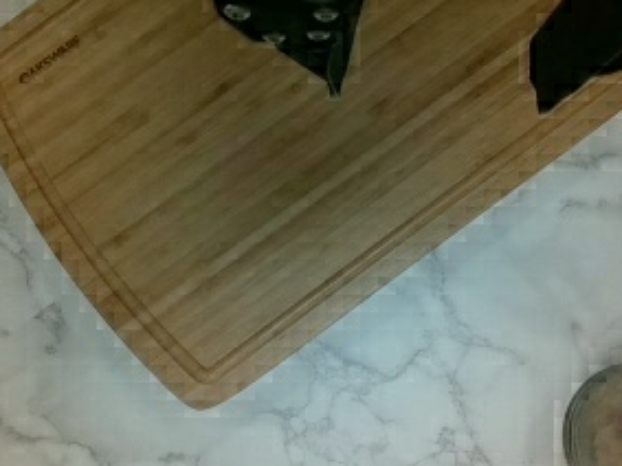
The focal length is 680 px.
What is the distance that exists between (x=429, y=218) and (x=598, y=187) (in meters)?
0.117

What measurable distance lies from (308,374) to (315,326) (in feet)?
0.122

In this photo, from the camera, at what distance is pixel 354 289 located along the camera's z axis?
43.2 centimetres

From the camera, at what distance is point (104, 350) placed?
453 mm

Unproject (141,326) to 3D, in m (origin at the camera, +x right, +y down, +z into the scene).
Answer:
(-0.109, 0.060, 0.436)

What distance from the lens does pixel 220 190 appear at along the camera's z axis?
0.443 meters

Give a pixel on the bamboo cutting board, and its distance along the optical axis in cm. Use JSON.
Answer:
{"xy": [251, 170], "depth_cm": 44.3}

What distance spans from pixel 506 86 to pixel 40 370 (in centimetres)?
35.9

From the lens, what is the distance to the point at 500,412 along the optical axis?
0.440 metres

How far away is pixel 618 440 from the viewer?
361 millimetres

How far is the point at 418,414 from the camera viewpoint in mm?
442

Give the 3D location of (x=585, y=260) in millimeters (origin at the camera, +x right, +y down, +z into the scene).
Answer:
(180, 18, 446)

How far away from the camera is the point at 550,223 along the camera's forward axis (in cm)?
44.8

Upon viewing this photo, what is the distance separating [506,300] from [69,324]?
0.290 m

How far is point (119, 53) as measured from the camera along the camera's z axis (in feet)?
1.489
